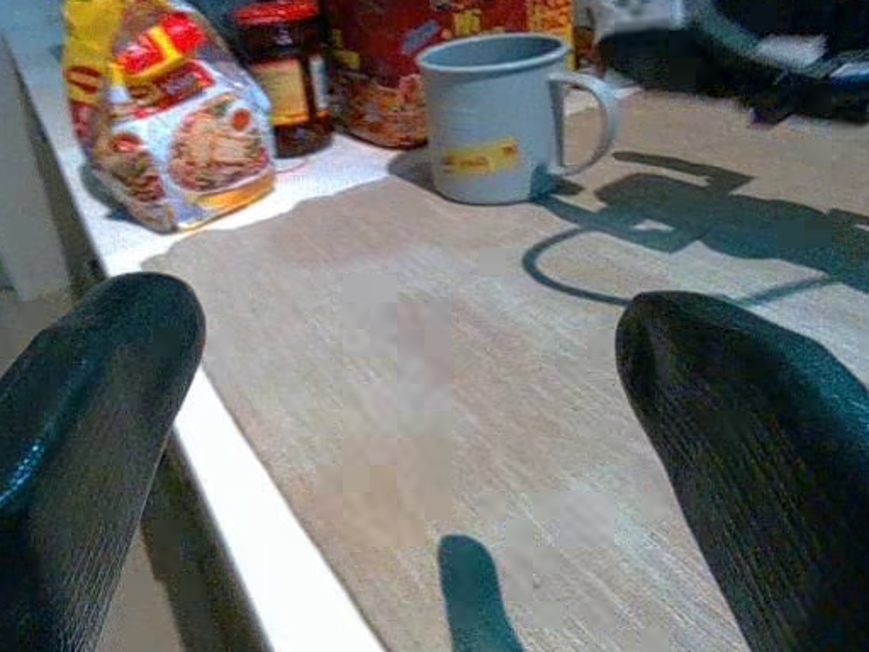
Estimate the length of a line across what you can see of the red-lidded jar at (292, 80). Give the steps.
Real span ≈ 11.2 cm
Opposite edges: (273, 1), (311, 152)
Span in the image = √((311 − 273)² + (152 − 1)²) = 156 px
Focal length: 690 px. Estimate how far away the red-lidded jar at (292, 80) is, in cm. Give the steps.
Depth = focal length × real span ÷ span in the image = 690 × 11.2 ÷ 156 = 49.5 cm
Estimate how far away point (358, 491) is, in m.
0.22
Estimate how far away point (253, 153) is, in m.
0.44
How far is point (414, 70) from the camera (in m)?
0.48
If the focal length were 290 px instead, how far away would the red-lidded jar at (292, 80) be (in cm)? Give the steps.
Depth = focal length × real span ÷ span in the image = 290 × 11.2 ÷ 156 = 20.8 cm
